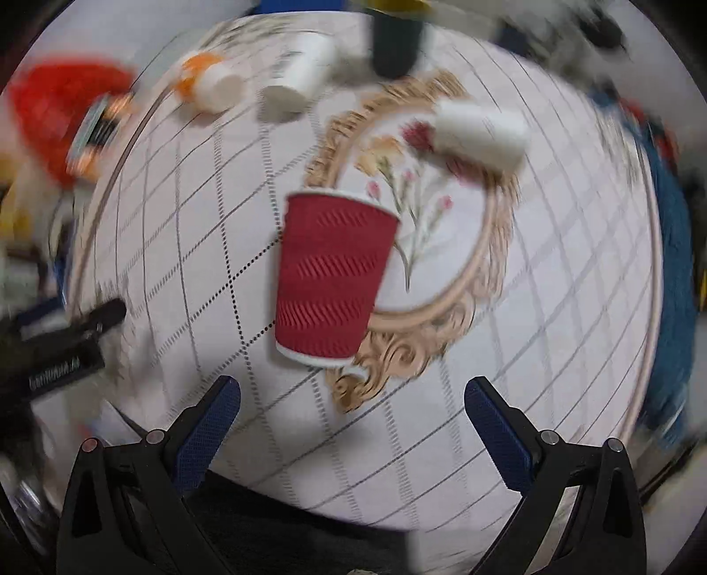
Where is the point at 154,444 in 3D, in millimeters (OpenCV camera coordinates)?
(-61, 44, 59)

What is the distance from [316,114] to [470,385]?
12.74 inches

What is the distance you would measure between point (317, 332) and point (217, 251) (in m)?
0.159

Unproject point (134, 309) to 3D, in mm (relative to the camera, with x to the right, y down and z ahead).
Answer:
(-278, 11, 266)

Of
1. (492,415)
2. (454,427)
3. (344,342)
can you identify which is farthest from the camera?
(454,427)

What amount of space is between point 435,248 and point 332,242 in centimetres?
12.2

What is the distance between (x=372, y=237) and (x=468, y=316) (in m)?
0.136

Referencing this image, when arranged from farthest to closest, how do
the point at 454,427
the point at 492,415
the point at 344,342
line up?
1. the point at 454,427
2. the point at 344,342
3. the point at 492,415

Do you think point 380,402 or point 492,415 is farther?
point 380,402

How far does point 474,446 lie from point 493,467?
4.8cm

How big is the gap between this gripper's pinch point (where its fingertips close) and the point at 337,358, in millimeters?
75

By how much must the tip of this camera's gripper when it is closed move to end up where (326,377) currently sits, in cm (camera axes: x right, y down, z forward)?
(-2.4, 3.8, 12.7)

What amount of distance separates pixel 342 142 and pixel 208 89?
190 millimetres

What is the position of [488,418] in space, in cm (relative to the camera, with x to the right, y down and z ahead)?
(5.2, 4.4, 8.6)

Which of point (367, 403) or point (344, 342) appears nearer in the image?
point (344, 342)

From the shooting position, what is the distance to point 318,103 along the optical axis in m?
0.272

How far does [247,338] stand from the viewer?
0.260 metres

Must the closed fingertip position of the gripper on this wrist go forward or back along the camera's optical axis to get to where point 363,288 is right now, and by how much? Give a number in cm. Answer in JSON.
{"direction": "forward", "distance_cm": 7.3}

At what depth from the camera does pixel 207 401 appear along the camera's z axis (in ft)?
0.281

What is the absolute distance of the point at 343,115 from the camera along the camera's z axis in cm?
27.0

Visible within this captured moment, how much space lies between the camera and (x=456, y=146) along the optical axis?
0.220 meters

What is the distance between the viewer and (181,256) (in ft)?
0.878

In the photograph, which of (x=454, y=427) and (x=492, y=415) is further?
(x=454, y=427)

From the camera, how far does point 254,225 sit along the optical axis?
265mm

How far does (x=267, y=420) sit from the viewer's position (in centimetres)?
25.5

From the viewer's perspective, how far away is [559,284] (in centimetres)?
25.5

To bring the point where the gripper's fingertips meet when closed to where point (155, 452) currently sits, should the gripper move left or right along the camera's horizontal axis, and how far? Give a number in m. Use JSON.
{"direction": "left", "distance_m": 0.059}
